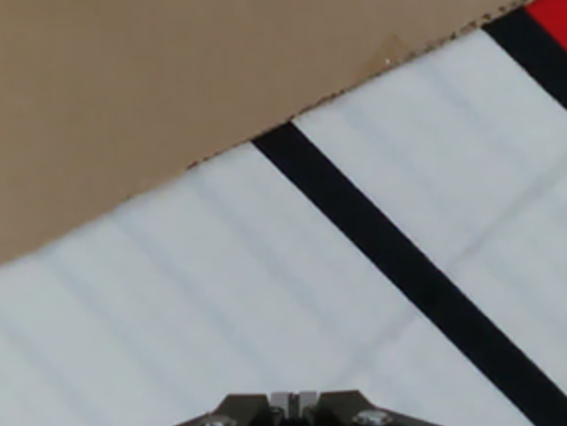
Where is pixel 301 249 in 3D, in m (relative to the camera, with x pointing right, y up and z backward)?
(0.009, -0.018, -0.442)

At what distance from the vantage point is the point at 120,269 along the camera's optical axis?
44.9 centimetres

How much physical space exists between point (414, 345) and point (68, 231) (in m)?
0.180

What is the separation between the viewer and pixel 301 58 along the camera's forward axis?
1.417 ft

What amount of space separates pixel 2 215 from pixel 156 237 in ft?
0.252

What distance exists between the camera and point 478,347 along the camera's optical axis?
1.440ft

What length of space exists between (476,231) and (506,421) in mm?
93

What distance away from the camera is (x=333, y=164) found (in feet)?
1.436

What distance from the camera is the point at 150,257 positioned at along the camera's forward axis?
44.7cm

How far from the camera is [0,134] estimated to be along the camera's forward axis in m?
0.446

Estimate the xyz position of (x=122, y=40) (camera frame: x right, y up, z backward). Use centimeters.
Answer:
(-7.9, 8.4, -43.8)

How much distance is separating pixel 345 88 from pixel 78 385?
198 millimetres

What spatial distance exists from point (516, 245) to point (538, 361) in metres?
0.057

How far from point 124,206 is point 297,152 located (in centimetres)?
9.0

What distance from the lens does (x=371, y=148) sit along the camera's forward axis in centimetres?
43.6

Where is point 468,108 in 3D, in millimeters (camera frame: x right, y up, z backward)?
(90, 51, -431)

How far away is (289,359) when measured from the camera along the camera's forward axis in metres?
0.446

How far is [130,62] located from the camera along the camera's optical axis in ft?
1.438
